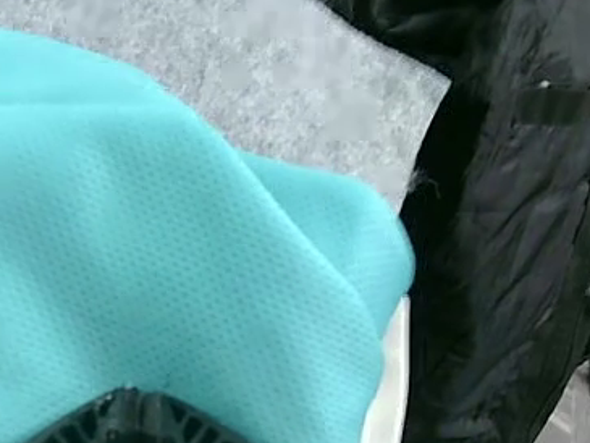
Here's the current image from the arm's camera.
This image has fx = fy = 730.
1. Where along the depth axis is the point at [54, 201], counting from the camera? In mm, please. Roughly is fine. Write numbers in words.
One hundred twenty-five millimetres
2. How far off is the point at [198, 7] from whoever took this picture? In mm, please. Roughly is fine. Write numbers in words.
Three hundred eleven millimetres
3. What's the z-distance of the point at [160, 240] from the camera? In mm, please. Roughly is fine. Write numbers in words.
One hundred twenty-eight millimetres
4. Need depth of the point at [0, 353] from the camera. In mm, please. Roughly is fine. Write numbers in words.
One hundred nineteen millimetres
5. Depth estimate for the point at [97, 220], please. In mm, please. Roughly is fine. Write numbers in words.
One hundred twenty-seven millimetres
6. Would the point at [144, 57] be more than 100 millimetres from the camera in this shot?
Yes
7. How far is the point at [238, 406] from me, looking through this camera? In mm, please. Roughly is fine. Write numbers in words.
One hundred twenty-five millimetres
